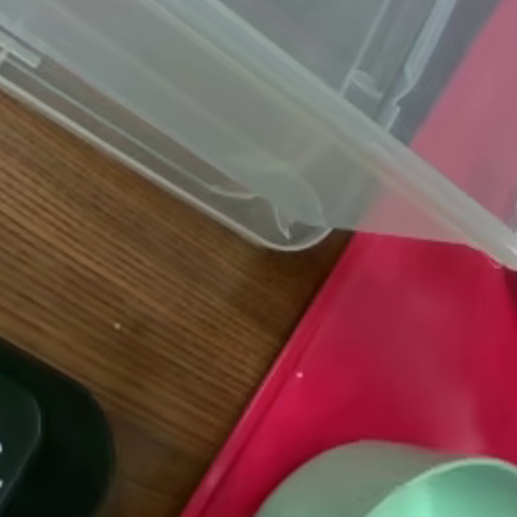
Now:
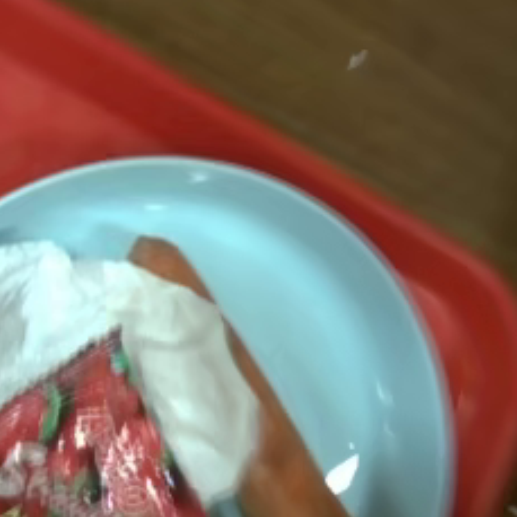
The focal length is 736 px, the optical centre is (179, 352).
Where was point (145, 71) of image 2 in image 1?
out of view
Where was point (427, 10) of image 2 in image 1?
out of view
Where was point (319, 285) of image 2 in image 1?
out of view
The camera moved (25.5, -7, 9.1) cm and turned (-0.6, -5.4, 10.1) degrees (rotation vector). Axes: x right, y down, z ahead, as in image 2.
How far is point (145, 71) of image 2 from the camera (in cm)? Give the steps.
Same point in image 1: out of view, so can't triangulate
Depth ≈ 19.8 cm
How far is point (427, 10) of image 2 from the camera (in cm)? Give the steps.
Same point in image 1: out of view, so can't triangulate
Depth ≈ 24.1 cm
